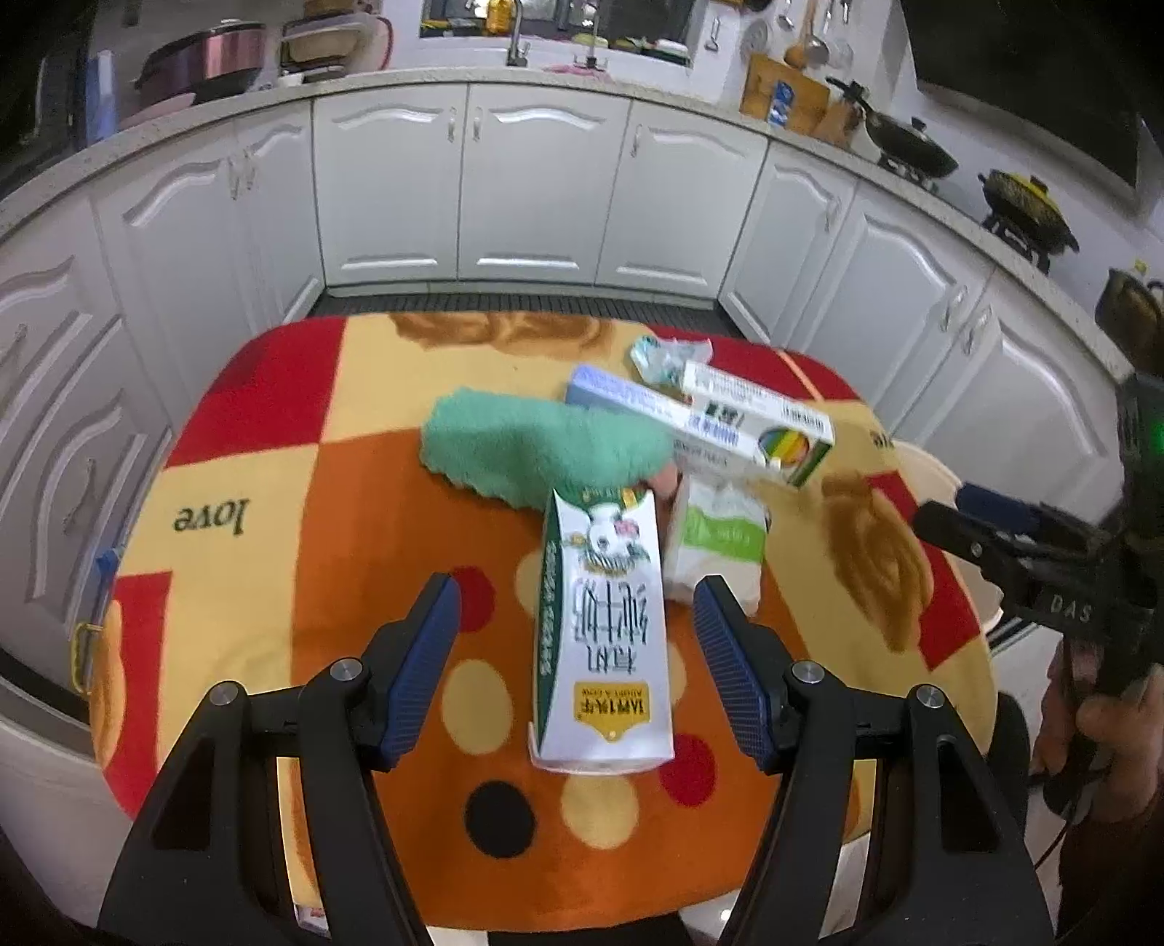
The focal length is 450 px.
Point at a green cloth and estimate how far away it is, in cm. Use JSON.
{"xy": [511, 448], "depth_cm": 21.7}
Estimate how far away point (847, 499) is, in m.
0.277
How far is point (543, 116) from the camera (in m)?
0.941
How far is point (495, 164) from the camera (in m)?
1.040
